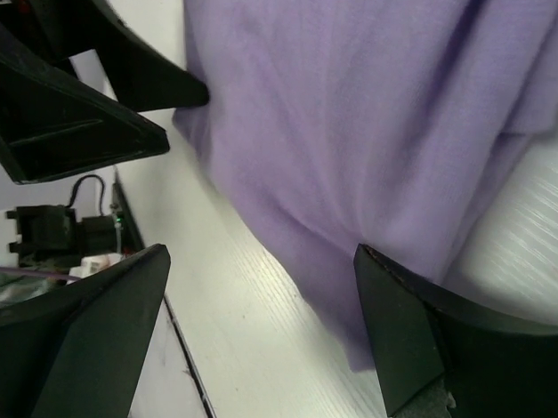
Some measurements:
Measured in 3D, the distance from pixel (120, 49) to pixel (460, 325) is 28 cm.
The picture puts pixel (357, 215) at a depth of 15 cm.
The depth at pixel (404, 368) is 10 cm.
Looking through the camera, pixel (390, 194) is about 13 cm away.
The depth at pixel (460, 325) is 7 cm.
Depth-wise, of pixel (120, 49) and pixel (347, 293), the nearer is pixel (347, 293).
